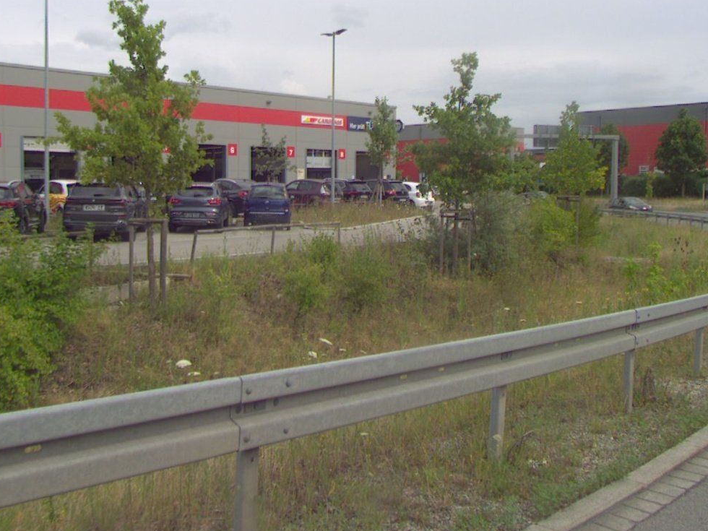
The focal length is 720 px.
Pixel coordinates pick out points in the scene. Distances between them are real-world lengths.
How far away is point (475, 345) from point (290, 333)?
3777 mm

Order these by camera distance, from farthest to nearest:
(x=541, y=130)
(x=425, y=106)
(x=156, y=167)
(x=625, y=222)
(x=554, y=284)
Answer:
1. (x=541, y=130)
2. (x=625, y=222)
3. (x=554, y=284)
4. (x=425, y=106)
5. (x=156, y=167)

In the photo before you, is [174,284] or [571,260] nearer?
[174,284]

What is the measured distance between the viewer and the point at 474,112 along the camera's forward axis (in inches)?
759

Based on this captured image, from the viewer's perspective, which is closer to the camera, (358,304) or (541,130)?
(358,304)

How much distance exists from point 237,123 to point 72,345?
114 ft

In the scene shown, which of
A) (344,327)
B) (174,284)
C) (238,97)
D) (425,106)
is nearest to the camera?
(174,284)

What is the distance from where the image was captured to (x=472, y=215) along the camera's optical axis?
65.1 feet

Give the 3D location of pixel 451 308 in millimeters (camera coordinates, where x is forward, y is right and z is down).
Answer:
(18109, 2361, 1011)

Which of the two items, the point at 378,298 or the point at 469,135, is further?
the point at 469,135

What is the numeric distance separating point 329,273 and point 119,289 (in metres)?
4.93

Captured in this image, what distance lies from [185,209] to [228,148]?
22.7 metres

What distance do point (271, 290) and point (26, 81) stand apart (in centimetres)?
2589

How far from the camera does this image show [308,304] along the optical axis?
48.2ft

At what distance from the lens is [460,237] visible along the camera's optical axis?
22.8 metres

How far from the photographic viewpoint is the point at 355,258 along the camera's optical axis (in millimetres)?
16735

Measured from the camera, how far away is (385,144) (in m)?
34.6

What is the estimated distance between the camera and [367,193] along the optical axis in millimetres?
35611

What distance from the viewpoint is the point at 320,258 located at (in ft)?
54.7

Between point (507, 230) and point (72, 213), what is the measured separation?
12.6 metres

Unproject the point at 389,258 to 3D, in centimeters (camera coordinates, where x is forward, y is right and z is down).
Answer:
(1908, 89, -18)

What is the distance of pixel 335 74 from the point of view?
31.3 meters

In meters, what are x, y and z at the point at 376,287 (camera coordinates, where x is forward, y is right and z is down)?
(16.29, 0.48, 0.45)
